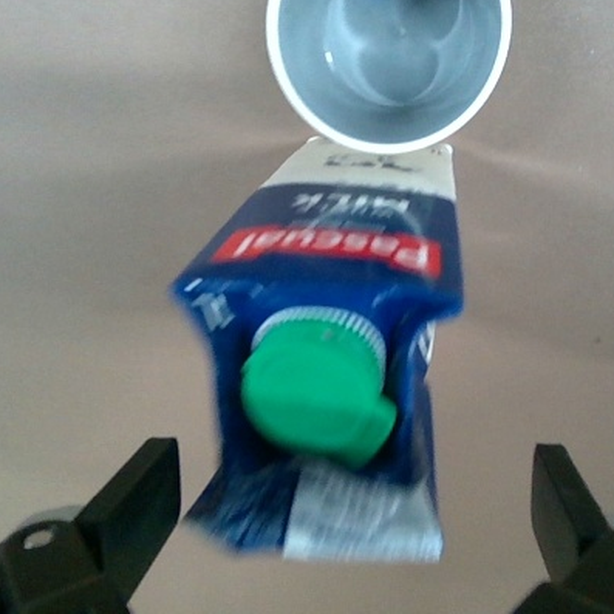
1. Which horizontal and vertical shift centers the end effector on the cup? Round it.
Depth aside, aligning with the cup needs a move of 1 cm to the right and 16 cm up.
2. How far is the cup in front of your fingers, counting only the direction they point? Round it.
Depth-wise, along the approach, the cup lies in front of the fingers by 13 cm.
